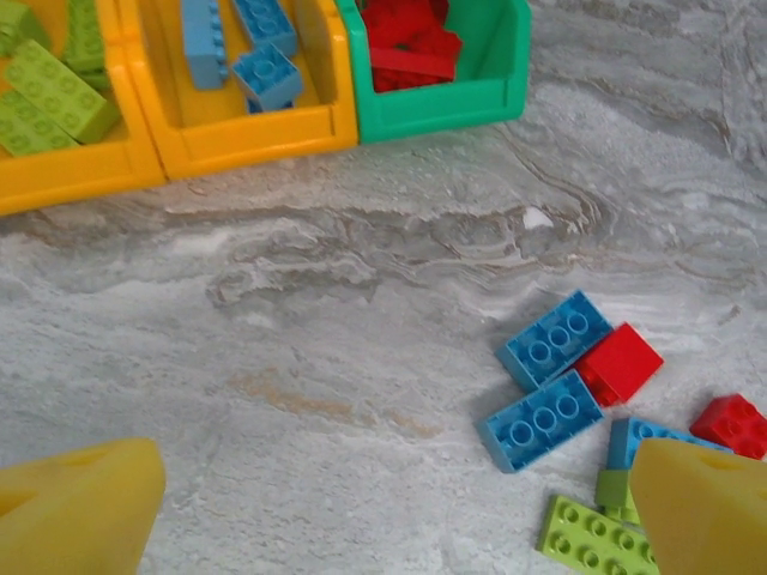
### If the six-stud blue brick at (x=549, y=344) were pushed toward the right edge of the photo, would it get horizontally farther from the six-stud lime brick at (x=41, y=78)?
yes

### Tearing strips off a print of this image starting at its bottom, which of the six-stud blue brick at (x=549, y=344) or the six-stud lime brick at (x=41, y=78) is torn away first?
the six-stud blue brick

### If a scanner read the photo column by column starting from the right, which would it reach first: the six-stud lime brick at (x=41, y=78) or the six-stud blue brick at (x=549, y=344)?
the six-stud blue brick

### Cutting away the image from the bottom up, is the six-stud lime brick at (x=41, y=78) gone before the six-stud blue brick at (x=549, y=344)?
no

